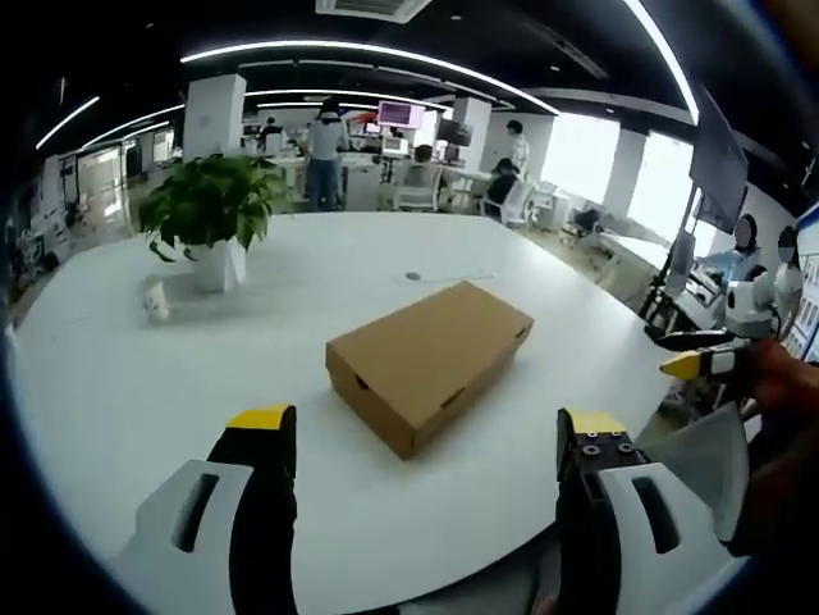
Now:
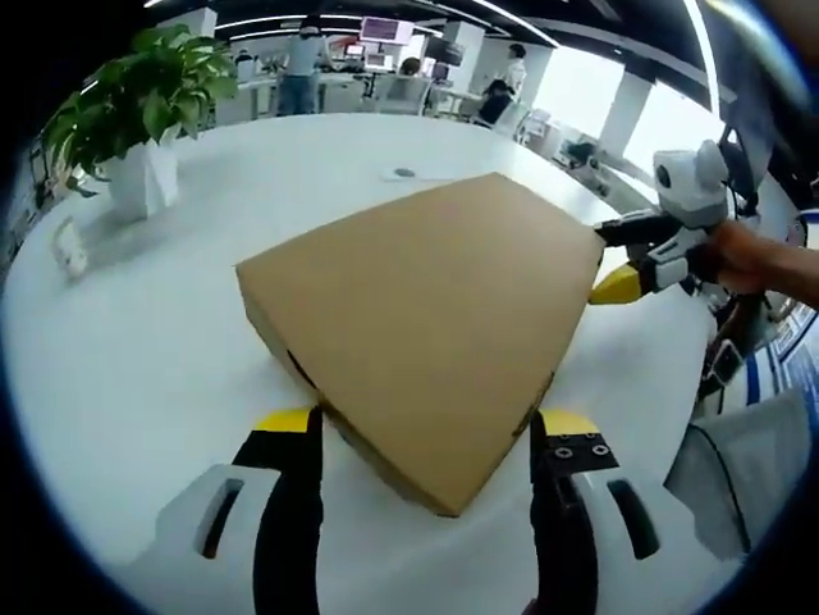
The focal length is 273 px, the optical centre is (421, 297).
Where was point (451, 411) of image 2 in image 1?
[413, 397]
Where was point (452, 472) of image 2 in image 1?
[411, 416]
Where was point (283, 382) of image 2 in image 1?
[338, 401]
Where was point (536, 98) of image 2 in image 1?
[543, 169]
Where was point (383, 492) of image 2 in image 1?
[387, 456]
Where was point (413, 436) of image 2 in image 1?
[398, 403]
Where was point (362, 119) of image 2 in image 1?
[382, 220]
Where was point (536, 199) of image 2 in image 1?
[489, 300]
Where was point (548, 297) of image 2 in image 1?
[470, 358]
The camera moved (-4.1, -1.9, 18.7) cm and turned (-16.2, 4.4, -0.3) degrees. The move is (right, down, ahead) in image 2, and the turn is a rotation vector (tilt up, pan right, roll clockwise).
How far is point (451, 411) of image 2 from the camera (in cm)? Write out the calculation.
In image 1: (413, 397)
Lens distortion: small
With the camera's turn undone = (413, 397) rotated by (16.2, -4.4, 0.3) degrees = (393, 316)
Shift in y = 316 − 411 = -95 px
Pixels from centre = 316 − 297 = 19 px
Depth = (focal length × move down − pixels from centre × move ahead) / shift = (273 × (-1.9) − 19 × 18.7) / (-95) = (-518.7 − 355.3) / (-95) = -874 / (-95) = 9.2 cm
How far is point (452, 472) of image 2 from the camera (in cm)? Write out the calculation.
In image 1: (411, 416)
Lens distortion: too large to triangulate
Estimated depth ≈ 8.1 cm
